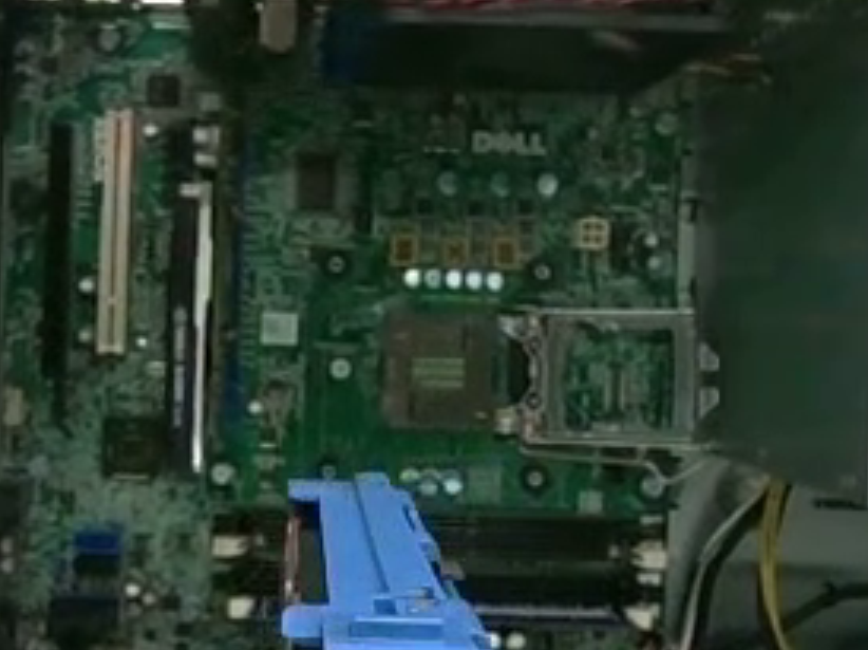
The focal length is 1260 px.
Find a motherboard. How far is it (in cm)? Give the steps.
Position in the image: (283, 267)
Endpoints: (5, 345), (696, 367)
Span in the image = sqrt((696 - 5)**2 + (367 - 345)**2) = 691 px
True span ~ 24.7 cm
Distance from the camera = focal length * true span / span in the image = 1260 * 24.7 / 691 = 45.0 cm
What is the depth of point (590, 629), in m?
0.457
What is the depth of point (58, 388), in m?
0.449
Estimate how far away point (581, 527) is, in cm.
45.3
